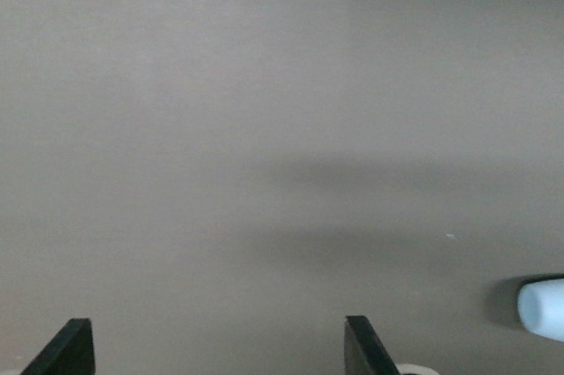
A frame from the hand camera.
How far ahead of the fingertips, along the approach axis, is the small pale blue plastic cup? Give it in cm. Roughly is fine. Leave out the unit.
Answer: 27
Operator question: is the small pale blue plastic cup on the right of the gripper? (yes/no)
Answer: Yes
